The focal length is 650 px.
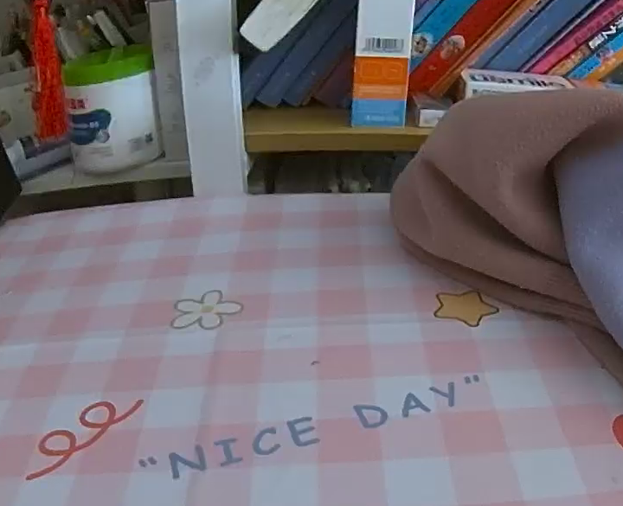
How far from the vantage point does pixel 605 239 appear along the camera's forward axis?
28.9 centimetres

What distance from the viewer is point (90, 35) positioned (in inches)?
23.40

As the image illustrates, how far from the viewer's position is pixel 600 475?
23.0cm

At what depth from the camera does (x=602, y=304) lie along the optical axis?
28.0 centimetres

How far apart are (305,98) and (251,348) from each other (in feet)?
0.942

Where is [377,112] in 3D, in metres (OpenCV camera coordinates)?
(0.047, -0.110, 0.492)

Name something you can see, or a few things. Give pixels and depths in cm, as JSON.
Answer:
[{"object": "table", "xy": [363, 503], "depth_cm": 22.9}]

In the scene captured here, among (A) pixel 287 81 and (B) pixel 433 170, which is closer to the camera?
(B) pixel 433 170

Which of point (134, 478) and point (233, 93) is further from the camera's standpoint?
point (233, 93)

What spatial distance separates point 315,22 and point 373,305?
0.275 m

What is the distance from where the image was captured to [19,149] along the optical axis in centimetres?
58.9

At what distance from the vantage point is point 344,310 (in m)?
0.346

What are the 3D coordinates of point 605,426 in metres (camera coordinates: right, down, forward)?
(0.128, 0.074, 0.255)

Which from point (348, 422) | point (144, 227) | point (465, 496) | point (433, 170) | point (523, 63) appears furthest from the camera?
point (523, 63)

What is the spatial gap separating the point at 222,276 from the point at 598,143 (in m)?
0.223

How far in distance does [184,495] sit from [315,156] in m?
0.384

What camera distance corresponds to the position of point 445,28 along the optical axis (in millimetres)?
507

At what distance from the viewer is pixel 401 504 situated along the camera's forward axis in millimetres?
228
